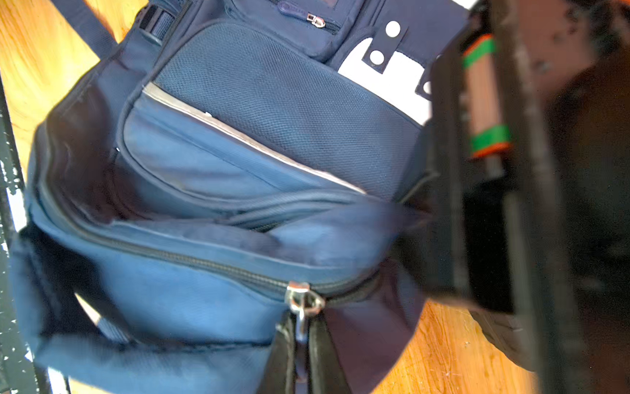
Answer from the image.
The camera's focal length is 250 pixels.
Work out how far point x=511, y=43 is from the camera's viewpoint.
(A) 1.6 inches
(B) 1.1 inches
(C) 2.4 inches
(C) 2.4 inches
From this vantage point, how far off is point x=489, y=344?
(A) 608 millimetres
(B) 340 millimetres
(B) 340 millimetres
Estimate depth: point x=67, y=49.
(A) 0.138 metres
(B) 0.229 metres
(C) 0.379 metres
(B) 0.229 metres
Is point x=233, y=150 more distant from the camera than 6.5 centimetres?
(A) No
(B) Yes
(B) Yes
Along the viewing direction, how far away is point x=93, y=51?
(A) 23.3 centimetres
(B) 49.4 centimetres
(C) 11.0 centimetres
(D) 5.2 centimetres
(A) 23.3 centimetres
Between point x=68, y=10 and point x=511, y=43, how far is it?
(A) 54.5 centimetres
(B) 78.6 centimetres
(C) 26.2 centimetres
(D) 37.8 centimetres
(D) 37.8 centimetres
